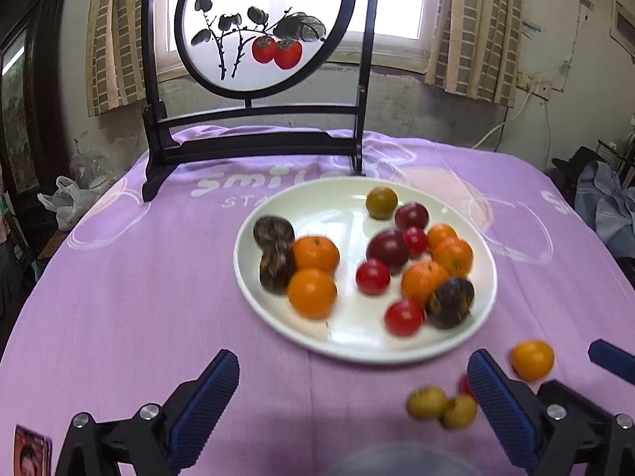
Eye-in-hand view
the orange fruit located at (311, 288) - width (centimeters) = 4
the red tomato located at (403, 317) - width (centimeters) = 3
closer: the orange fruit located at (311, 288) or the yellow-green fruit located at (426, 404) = yellow-green fruit
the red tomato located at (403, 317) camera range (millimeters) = 213
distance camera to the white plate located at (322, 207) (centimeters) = 34
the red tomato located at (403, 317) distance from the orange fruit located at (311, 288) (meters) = 0.07
